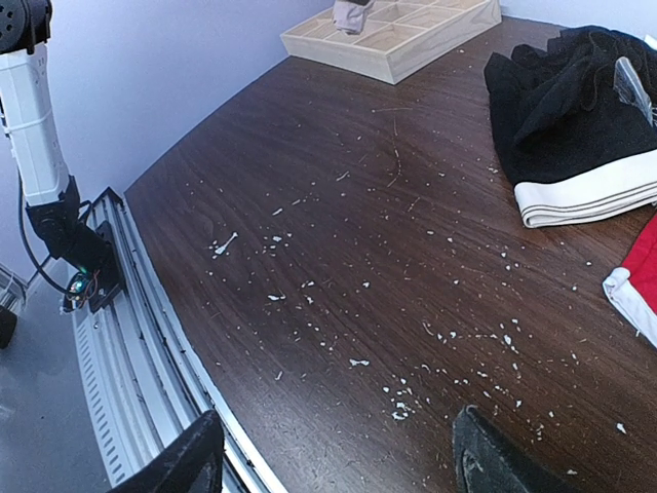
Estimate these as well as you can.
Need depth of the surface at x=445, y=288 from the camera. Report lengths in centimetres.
25.5
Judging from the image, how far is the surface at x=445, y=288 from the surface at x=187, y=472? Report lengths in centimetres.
22.6
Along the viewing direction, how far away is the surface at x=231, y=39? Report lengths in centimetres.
60.1
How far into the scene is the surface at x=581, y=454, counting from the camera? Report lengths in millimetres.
150
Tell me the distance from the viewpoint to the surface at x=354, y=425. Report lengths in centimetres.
21.8
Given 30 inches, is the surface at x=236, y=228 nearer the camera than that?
Yes.
